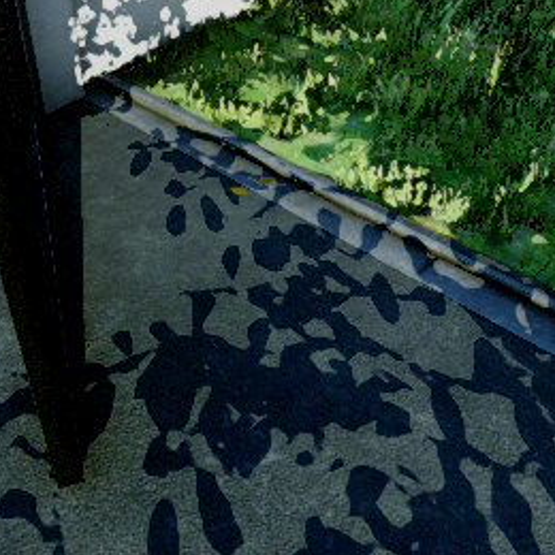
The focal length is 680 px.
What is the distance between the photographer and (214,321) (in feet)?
10.5

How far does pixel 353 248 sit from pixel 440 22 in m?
2.73

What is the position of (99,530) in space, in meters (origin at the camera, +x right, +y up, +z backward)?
(-0.64, -0.86, -2.49)

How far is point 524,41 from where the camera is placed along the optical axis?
5080 mm

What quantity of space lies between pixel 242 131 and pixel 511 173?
161 centimetres

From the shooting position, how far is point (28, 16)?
154 inches

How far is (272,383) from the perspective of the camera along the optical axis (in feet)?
9.79

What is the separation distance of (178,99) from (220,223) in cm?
143

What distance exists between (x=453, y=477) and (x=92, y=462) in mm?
1319

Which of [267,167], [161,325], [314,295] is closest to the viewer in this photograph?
[161,325]

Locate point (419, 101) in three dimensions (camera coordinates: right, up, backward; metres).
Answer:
(0.90, 1.18, -4.56)

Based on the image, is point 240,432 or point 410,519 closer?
point 410,519

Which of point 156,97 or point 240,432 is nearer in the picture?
point 240,432

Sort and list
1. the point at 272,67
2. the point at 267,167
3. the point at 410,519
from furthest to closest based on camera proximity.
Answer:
the point at 272,67, the point at 267,167, the point at 410,519

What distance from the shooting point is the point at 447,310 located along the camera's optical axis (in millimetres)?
3370

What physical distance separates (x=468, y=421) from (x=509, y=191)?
163 centimetres

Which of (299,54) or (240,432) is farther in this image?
(299,54)

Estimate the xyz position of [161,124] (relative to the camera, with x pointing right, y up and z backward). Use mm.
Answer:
(-784, 1030, -4411)

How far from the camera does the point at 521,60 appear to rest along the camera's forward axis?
5214mm

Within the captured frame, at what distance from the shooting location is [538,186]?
4104 mm

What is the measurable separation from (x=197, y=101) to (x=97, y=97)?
0.75m

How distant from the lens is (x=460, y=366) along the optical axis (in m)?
3.13

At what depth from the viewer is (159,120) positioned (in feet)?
14.6
